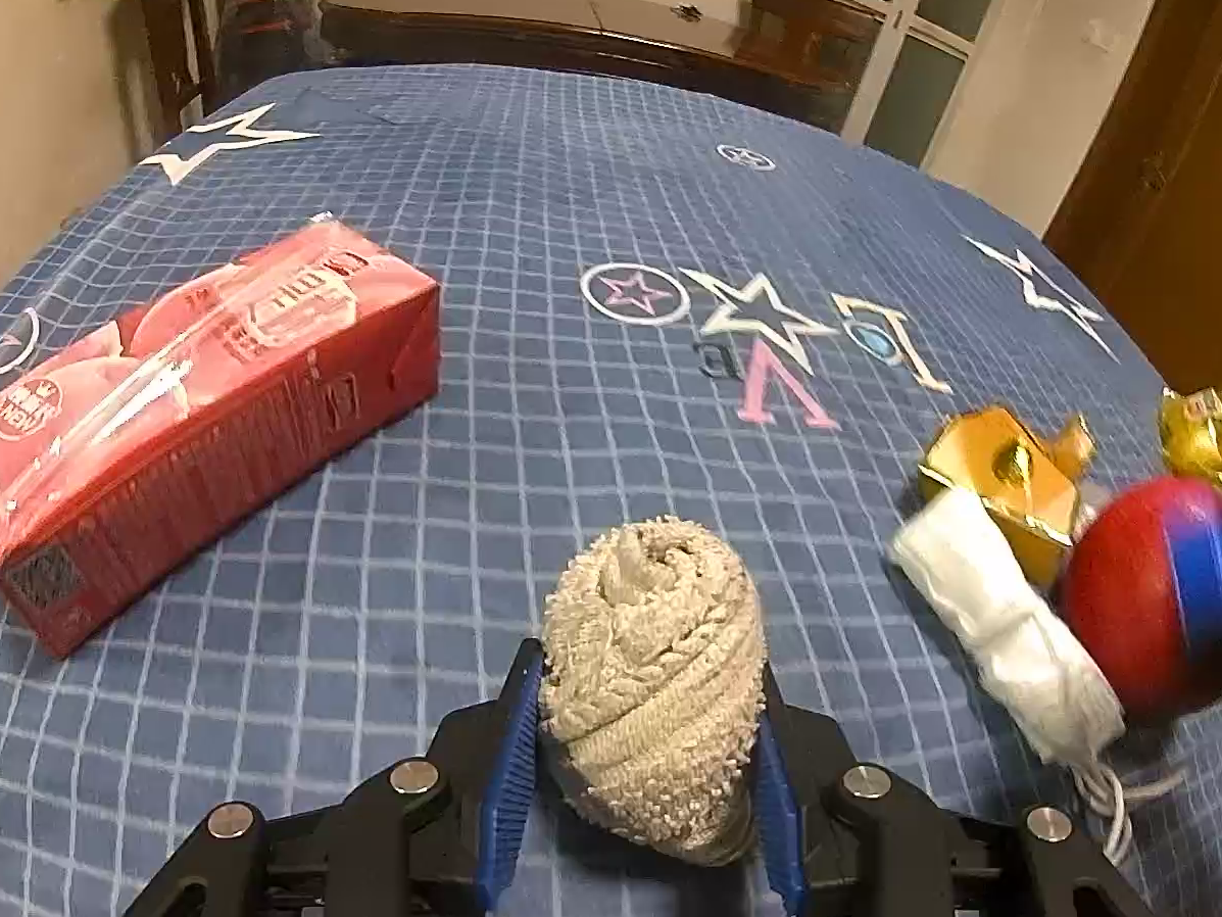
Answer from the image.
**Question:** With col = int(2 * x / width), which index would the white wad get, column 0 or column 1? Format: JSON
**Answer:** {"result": "column 1"}

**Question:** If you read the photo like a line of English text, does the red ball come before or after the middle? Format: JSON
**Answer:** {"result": "after"}

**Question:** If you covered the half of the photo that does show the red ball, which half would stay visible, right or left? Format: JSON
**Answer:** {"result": "left"}

